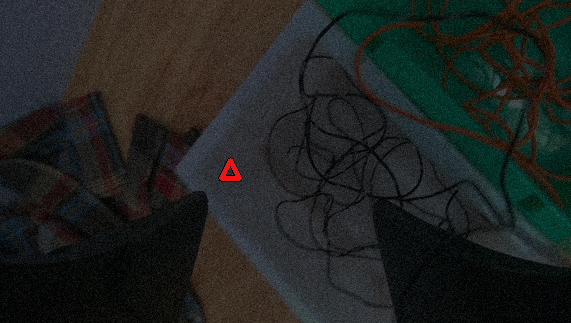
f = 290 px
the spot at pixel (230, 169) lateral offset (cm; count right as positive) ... -3.9
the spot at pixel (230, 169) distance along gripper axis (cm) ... 3.6
